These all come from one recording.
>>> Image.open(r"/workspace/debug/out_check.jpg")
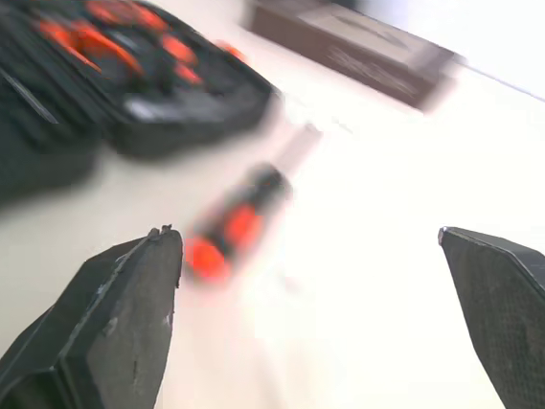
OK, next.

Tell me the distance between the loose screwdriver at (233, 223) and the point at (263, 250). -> roughly 0.025 meters
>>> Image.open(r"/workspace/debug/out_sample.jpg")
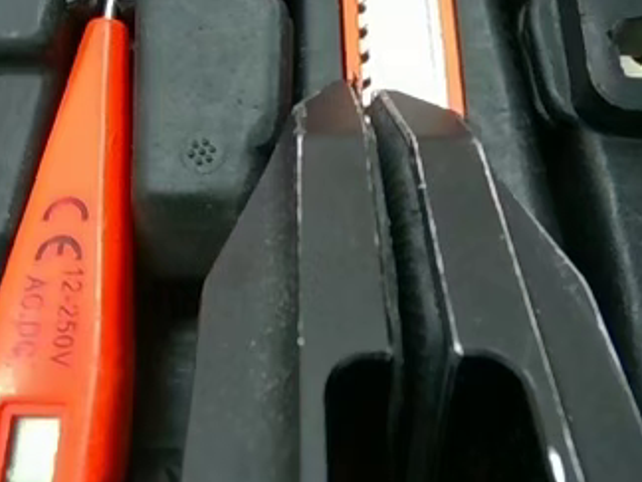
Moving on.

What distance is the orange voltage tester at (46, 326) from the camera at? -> roughly 0.092 meters
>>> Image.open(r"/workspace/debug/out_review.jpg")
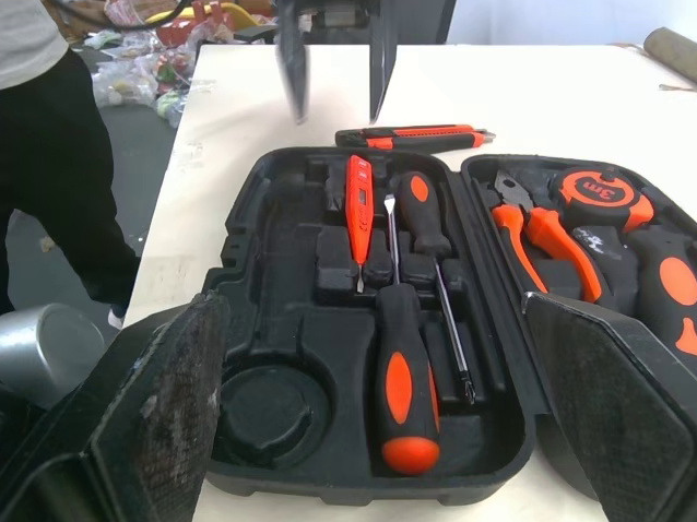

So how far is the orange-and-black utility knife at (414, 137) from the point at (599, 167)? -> roughly 0.153 meters
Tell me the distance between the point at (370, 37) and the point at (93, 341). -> roughly 0.333 meters
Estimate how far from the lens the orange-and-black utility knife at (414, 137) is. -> roughly 0.390 meters
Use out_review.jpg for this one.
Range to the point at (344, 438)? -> roughly 0.163 meters
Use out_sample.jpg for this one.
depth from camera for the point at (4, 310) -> roughly 0.094 meters
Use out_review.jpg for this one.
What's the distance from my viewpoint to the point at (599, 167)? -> roughly 0.325 meters
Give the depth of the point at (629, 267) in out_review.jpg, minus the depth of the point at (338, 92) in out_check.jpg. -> -0.159 meters
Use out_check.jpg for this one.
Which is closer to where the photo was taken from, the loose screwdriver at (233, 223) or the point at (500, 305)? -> the point at (500, 305)
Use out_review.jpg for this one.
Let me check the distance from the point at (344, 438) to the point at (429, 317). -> roughly 0.086 meters
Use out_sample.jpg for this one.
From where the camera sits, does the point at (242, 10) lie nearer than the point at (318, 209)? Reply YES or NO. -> NO
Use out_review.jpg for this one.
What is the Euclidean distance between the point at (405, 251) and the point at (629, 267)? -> roughly 0.127 meters
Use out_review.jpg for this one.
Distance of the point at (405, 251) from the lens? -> roughly 0.257 meters
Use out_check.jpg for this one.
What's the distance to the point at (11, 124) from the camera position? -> roughly 0.222 meters
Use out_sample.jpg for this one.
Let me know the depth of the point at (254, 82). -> roughly 0.103 meters
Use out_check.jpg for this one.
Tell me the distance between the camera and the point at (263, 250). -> roughly 0.206 meters
